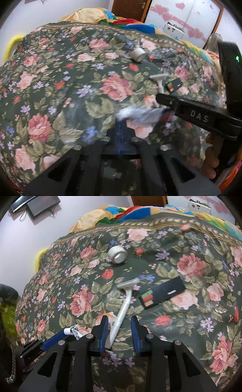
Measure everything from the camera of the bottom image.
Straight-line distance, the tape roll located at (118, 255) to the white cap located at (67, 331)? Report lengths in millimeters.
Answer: about 172 mm
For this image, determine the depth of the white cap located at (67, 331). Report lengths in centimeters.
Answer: about 13.2 cm
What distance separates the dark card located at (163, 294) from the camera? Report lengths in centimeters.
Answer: about 12.3 cm
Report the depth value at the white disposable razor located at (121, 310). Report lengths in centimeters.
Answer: about 13.3 cm
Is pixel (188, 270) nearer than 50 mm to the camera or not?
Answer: no
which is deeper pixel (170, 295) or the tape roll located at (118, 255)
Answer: the tape roll located at (118, 255)
